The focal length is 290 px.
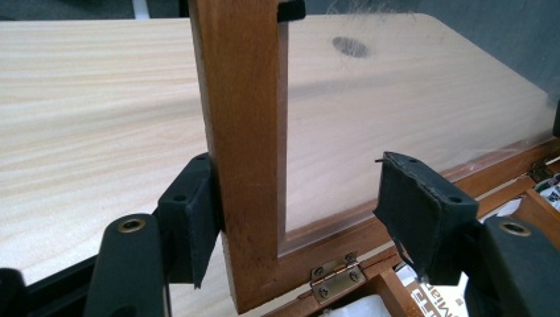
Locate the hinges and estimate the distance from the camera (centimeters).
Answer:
[337, 274], 10.9 centimeters

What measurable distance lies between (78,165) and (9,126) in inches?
2.30

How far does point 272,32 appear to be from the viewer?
6.4cm

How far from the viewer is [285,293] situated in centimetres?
9.9

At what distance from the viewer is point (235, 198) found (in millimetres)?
77

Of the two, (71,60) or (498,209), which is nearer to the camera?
(498,209)

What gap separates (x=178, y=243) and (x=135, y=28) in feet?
0.99

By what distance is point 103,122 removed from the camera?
209mm

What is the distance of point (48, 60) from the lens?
239 mm

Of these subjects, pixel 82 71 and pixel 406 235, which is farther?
pixel 82 71

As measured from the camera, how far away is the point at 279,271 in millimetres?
96

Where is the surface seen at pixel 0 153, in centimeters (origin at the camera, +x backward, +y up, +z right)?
(-17.7, 0.3, -17.3)

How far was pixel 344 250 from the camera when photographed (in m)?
0.11

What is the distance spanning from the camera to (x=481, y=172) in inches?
6.75

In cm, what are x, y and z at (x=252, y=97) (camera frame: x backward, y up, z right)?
(-6.9, 1.5, -0.7)

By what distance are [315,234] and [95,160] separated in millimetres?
162

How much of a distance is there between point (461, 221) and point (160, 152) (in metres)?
0.19

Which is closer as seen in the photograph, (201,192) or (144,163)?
(201,192)
